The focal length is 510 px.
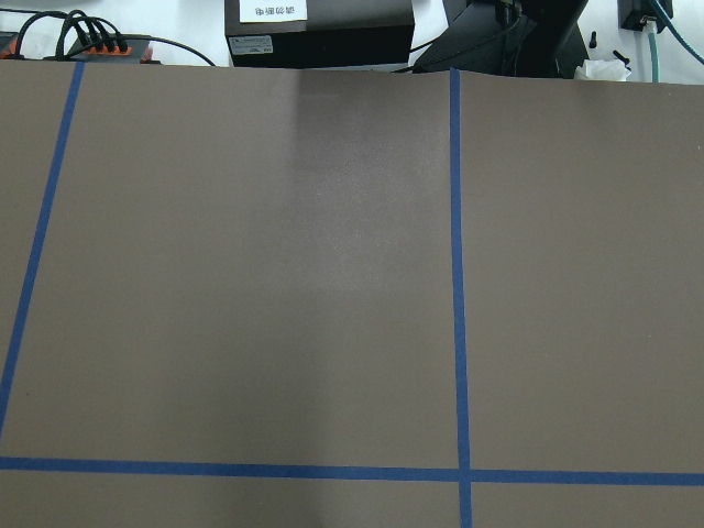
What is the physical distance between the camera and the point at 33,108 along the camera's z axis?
521 mm

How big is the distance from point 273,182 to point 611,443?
0.390 m

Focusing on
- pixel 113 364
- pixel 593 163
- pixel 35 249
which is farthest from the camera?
pixel 593 163

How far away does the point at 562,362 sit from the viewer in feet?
1.503

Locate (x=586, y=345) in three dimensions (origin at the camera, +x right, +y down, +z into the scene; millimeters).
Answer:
(214, 77, 463)

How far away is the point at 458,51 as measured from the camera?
0.620 m

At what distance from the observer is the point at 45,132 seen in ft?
1.686

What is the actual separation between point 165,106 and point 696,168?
55.0 centimetres

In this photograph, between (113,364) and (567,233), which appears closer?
(113,364)

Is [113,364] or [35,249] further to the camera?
[35,249]

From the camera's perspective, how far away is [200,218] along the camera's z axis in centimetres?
49.1

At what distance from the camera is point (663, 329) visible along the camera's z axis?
1.538ft

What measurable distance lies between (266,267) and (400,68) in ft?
1.129

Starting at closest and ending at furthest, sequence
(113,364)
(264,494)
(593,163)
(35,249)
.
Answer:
1. (264,494)
2. (113,364)
3. (35,249)
4. (593,163)

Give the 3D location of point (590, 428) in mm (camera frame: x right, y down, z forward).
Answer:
(207, 145, 442)

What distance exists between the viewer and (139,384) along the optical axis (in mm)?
444

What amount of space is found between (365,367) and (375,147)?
0.220 m

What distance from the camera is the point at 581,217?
0.499 m

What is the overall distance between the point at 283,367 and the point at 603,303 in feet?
0.992

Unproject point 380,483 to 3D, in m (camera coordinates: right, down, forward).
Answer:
(0.023, 0.186, 0.425)

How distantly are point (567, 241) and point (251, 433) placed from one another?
13.52 inches

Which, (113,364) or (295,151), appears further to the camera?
(295,151)

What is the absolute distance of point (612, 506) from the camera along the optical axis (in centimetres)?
42.4
